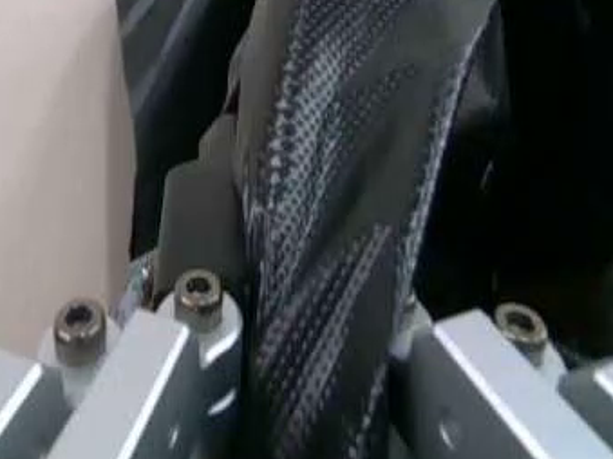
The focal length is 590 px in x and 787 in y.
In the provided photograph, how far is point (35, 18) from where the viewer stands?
32.0 centimetres

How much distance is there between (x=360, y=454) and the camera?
0.092 meters

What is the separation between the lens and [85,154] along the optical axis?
0.357 meters

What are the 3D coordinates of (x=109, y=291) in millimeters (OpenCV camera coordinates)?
(-135, 33, 390)

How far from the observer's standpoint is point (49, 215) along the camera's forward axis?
355mm

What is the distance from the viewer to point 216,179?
0.354 ft

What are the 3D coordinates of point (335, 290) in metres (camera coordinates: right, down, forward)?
(0.004, 0.007, 0.094)

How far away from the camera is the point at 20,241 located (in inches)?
13.78

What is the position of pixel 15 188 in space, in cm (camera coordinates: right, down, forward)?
(-18.0, -1.8, 34.0)

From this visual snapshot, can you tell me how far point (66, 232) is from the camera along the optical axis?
0.363 metres

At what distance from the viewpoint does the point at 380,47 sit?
10.1 centimetres

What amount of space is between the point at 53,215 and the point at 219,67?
134 millimetres

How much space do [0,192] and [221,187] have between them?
287 mm

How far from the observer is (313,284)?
0.094m

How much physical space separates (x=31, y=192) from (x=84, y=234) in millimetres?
41
